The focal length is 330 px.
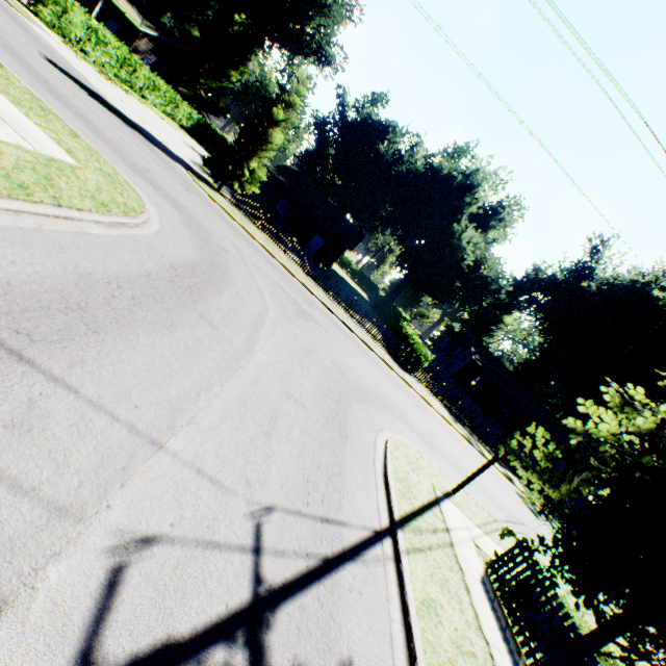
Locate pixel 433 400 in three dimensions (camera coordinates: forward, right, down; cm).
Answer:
(2312, 697, 466)

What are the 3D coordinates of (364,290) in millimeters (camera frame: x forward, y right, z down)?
(64875, 6183, -8211)

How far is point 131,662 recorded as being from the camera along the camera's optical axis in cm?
250

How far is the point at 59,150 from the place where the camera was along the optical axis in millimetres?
8258

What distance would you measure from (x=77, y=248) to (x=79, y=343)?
260cm

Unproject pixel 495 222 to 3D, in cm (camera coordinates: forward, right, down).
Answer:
(4097, 2004, -1363)

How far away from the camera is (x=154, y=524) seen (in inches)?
132

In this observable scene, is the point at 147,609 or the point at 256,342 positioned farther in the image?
the point at 256,342

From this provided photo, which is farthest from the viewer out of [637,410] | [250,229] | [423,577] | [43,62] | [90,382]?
[250,229]

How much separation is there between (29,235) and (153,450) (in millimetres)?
4148

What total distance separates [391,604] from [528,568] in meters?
4.68

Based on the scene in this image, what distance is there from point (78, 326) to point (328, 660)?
5.14 metres

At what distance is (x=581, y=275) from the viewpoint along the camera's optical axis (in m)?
51.9

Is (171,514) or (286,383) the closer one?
(171,514)

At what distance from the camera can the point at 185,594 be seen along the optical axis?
3.10m

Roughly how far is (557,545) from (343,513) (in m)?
3.16

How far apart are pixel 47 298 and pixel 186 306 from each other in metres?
2.83

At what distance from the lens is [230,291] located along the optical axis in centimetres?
989

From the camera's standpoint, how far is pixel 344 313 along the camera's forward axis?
75.0 feet

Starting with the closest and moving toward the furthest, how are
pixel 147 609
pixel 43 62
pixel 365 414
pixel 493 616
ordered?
pixel 147 609, pixel 493 616, pixel 365 414, pixel 43 62

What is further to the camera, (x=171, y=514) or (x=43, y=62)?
(x=43, y=62)

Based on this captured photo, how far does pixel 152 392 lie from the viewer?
15.3ft

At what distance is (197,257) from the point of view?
32.8 ft
